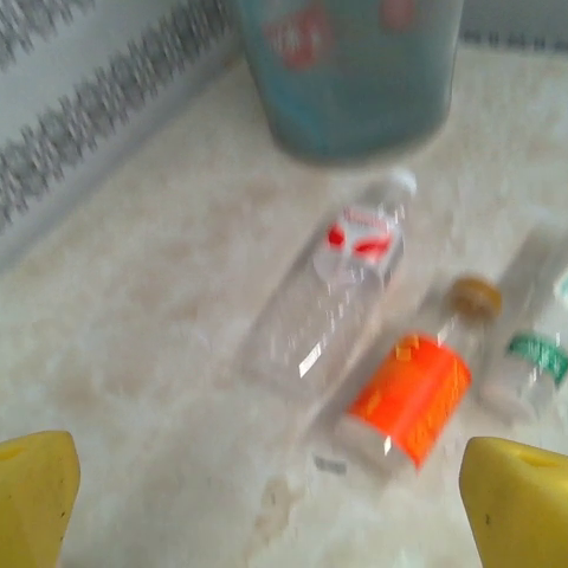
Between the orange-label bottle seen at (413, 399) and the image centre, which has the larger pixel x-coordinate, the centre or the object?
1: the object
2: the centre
1
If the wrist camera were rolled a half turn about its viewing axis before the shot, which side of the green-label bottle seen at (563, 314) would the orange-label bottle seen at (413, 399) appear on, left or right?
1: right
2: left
1
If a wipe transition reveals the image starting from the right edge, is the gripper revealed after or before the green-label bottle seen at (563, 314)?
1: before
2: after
2
